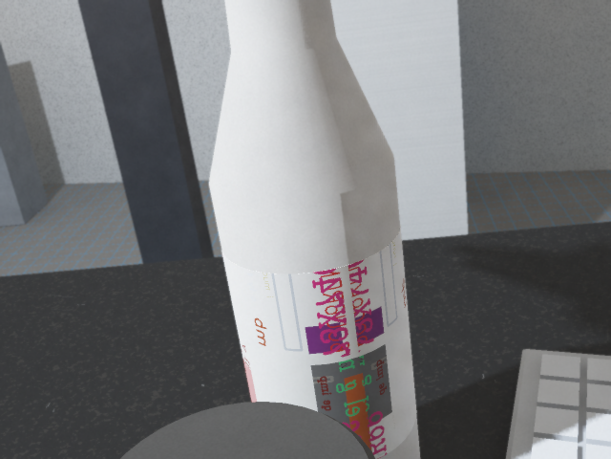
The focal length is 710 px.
* **estimated depth of point (x=277, y=296):** 21.7 cm
* **lens-to-point (x=547, y=282) distance:** 41.5 cm
* **camera depth of point (x=271, y=169):** 20.3 cm
